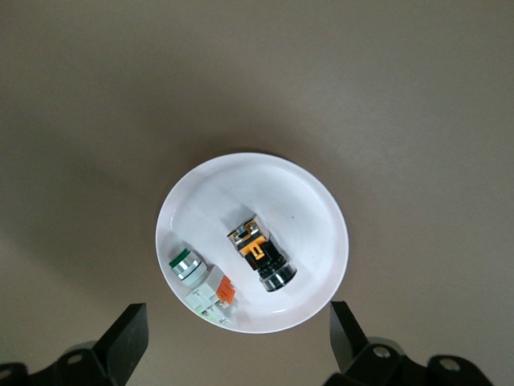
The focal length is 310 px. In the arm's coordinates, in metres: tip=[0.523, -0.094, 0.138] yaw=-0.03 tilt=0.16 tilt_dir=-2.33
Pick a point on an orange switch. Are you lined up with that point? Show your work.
Orange switch: at (259, 252)
Going straight down, the gripper lands at: (259, 232)
Offset right in the picture ≈ 0.002 m
Offset up in the picture ≈ -0.018 m
Picture right, in the arm's axes = (cos(yaw), sin(yaw)) = (cos(-0.03), sin(-0.03)) = (1.000, -0.030)
Picture up, in the arm's axes = (-sin(yaw), cos(yaw)) = (0.030, 1.000)
Move = offset right · picture right + offset up · picture up = 0.002 · (1.000, -0.030) + (-0.018) · (0.030, 1.000) = (0.001, -0.018) m
New position = tip + move = (0.523, -0.094) + (0.001, -0.018) = (0.524, -0.112) m
Distance to move = √(0.001² + (-0.018)²) = 0.018 m
Lined up (within 0.02 m)? 0.018 < 0.02, so yes
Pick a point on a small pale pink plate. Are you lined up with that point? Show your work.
Small pale pink plate: at (272, 185)
Going straight down, the gripper lands at: (259, 232)
Offset right in the picture ≈ 0.010 m
Offset up in the picture ≈ 0.035 m
Picture right, in the arm's axes = (cos(yaw), sin(yaw)) = (cos(-0.03), sin(-0.03)) = (1.000, -0.030)
Picture up, in the arm's axes = (-sin(yaw), cos(yaw)) = (0.030, 1.000)
Move = offset right · picture right + offset up · picture up = 0.010 · (1.000, -0.030) + 0.035 · (0.030, 1.000) = (0.011, 0.035) m
New position = tip + move = (0.523, -0.094) + (0.011, 0.035) = (0.534, -0.059) m
Distance to move = √(0.011² + 0.035²) = 0.037 m
Lined up (within 0.02 m)? 0.037 ≥ 0.02, so no
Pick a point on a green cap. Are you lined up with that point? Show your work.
Green cap: at (201, 285)
Going straight down, the gripper lands at: (259, 232)
Offset right in the picture ≈ -0.053 m
Offset up in the picture ≈ -0.055 m
Picture right, in the arm's axes = (cos(yaw), sin(yaw)) = (cos(-0.03), sin(-0.03)) = (1.000, -0.030)
Picture up, in the arm's axes = (-sin(yaw), cos(yaw)) = (0.030, 1.000)
Move = offset right · picture right + offset up · picture up = -0.053 · (1.000, -0.030) + (-0.055) · (0.030, 1.000) = (-0.055, -0.053) m
New position = tip + move = (0.523, -0.094) + (-0.055, -0.053) = (0.468, -0.147) m
Distance to move = √((-0.055)² + (-0.053)²) = 0.076 m
Lined up (within 0.02 m)? 0.076 ≥ 0.02, so no
